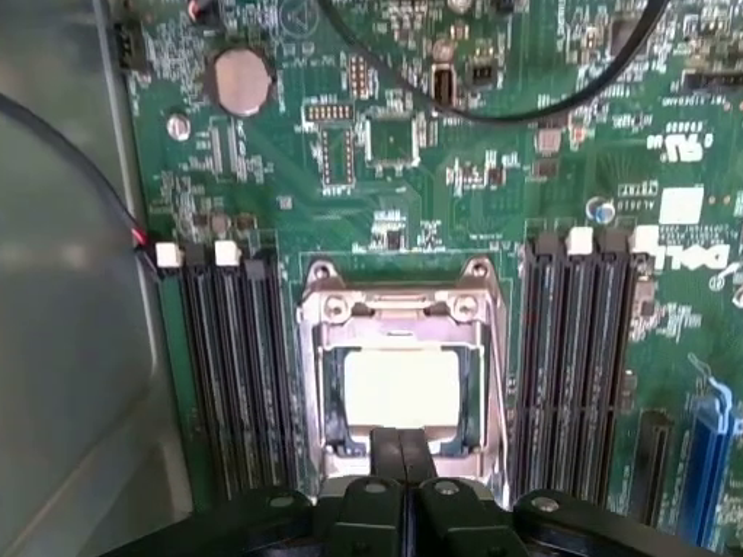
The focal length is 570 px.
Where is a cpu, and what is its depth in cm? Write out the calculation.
Position in the image: (399, 383)
Endpoints: (346, 390), (459, 386)
Size in pixels = sqrt((459 - 346)**2 + (390 - 386)**2) = 113 px
True size ~ 4.2 cm
Distance from the camera = focal length * true size / size in pixels = 570 * 4.2 / 113 = 21.2 cm
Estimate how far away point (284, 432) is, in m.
0.231
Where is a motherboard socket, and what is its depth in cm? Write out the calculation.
Position in the image: (399, 307)
Endpoints: (301, 370), (505, 370)
Size in pixels = 505 - 301 = 204 px
True size ~ 7.6 cm
Distance from the camera = focal length * true size / size in pixels = 570 * 7.6 / 204 = 21.2 cm
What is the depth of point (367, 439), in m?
0.222
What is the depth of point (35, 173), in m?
0.149
